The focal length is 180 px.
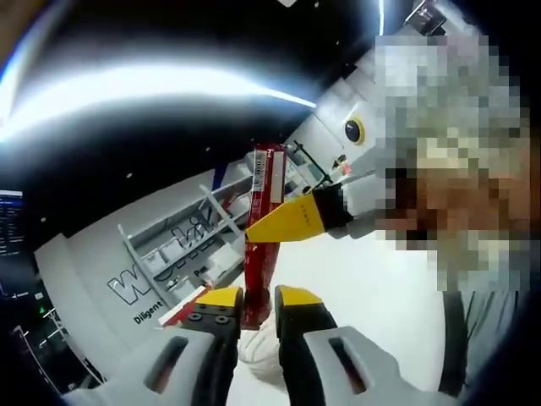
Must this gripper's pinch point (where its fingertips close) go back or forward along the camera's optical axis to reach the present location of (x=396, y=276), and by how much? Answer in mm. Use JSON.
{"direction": "forward", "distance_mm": 116}

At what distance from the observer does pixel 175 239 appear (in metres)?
2.155

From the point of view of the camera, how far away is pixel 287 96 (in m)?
3.298

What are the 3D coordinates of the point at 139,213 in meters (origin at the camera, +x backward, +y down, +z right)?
(-2.463, 0.141, -2.084)

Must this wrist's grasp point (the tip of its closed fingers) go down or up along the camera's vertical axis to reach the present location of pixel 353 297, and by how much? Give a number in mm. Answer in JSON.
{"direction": "down", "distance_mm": 133}

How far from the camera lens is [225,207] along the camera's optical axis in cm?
353.1

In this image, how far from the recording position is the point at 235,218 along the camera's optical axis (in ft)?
9.765

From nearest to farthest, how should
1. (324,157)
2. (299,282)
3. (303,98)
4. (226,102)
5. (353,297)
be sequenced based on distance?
1. (353,297)
2. (299,282)
3. (226,102)
4. (303,98)
5. (324,157)

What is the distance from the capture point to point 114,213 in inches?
84.07

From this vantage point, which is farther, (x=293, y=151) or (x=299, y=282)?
(x=293, y=151)

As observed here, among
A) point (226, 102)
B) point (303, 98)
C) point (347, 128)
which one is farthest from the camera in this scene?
point (303, 98)

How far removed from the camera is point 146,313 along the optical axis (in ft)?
5.773

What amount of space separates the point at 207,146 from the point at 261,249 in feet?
11.306

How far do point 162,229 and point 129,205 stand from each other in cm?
80.8

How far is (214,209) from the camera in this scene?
3.285 m

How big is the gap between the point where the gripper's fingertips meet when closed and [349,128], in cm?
15.1

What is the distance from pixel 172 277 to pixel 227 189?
6.107ft

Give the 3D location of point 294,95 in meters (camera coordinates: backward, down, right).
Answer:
(-3.488, -2.512, 0.691)

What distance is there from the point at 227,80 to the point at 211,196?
174.5 centimetres

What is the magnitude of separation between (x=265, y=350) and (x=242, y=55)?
2703 mm

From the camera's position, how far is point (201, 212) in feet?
10.440

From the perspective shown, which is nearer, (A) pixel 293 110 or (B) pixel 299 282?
(B) pixel 299 282

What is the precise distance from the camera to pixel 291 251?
921 mm

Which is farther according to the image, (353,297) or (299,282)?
(299,282)

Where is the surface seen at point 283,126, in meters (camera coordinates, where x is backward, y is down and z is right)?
(-4.798, -2.272, 0.555)

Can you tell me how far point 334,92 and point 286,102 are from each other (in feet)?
5.126

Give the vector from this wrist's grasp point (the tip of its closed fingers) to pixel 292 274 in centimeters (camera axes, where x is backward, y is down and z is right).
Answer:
(-51.2, 21.2, 10.7)
